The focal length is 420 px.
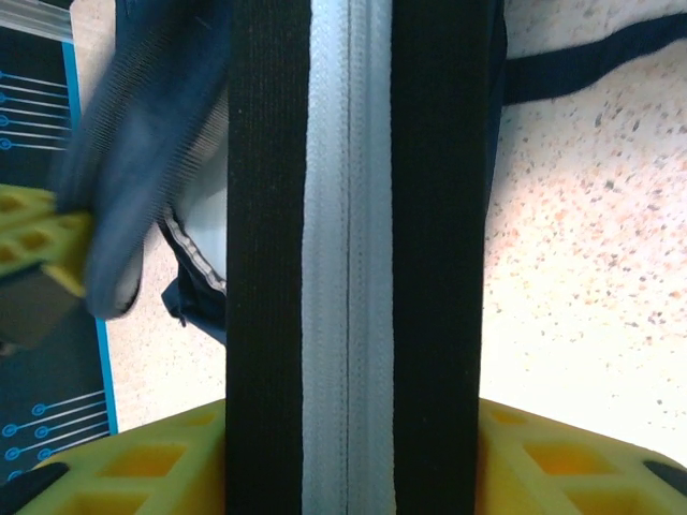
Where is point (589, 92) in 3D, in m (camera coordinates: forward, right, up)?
(0.204, 0.120, 0.083)

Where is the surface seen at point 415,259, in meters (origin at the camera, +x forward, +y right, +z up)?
(0.065, 0.011, 0.000)

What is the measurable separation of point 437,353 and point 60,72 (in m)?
0.897

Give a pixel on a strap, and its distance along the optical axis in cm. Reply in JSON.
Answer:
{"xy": [349, 215], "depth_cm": 6.2}

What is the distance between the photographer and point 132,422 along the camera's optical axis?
643 millimetres

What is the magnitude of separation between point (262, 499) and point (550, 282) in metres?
0.201

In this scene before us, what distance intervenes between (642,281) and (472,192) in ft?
0.589

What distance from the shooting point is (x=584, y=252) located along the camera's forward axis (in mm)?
212

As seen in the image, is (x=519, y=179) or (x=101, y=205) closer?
(x=101, y=205)

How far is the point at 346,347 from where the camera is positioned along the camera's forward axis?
0.209 feet

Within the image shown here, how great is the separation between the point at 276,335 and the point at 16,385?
801 mm

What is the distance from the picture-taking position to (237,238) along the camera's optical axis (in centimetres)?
6.7

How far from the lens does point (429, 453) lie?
6.7 centimetres

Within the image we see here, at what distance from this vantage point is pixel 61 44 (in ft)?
2.372

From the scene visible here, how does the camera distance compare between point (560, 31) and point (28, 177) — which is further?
point (28, 177)

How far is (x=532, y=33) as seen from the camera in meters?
0.219

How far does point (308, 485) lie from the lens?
65 millimetres

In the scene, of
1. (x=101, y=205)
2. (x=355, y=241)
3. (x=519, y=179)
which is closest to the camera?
(x=355, y=241)
